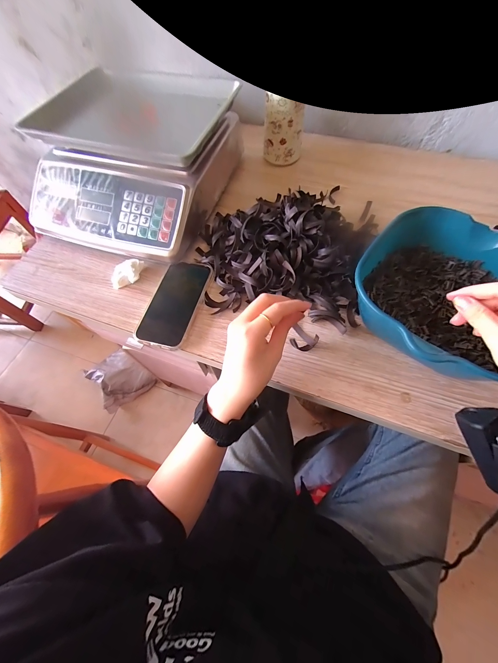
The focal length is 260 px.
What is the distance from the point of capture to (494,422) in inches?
8.66

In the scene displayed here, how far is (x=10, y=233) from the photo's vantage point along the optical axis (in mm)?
1463

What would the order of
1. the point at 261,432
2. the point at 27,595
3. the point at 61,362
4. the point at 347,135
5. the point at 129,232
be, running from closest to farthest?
the point at 27,595 < the point at 129,232 < the point at 261,432 < the point at 347,135 < the point at 61,362

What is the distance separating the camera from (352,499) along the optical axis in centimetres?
41.8

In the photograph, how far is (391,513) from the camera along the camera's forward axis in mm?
387

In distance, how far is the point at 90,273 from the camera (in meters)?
0.430

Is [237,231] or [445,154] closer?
[237,231]

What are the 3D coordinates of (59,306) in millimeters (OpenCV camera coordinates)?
(-296, -40, 400)

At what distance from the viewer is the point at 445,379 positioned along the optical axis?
0.322m

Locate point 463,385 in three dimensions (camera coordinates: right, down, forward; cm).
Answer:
(26.7, 6.7, 31.7)

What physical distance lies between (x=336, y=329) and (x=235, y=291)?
15.5 centimetres

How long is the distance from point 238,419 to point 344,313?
21.0cm

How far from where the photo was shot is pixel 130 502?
28.2 cm

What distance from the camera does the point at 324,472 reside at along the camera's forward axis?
65.3 cm

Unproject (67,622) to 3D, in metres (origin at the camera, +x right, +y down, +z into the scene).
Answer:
(-0.111, 0.178, 0.156)

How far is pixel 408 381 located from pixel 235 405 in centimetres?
22.5

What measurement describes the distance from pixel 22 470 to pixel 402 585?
48.4cm

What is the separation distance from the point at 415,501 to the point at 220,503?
29.8cm

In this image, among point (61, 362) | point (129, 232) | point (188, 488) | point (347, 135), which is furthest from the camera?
point (61, 362)

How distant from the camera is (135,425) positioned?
1065 millimetres

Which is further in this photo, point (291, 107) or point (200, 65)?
point (200, 65)

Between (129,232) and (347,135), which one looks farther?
(347,135)

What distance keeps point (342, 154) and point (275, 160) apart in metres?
0.171
